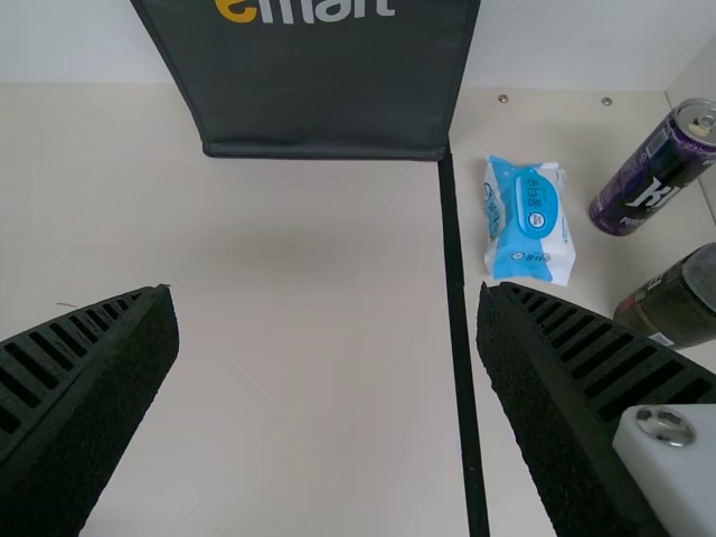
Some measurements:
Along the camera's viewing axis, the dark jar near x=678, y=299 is 362 millimetres out.
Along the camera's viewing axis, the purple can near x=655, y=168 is 408 millimetres out.
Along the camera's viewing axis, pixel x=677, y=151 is 384 millimetres out.
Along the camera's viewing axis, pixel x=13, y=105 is 570 millimetres out.
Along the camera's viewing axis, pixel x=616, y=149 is 558 millimetres out.
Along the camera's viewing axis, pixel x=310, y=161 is 540 millimetres out.
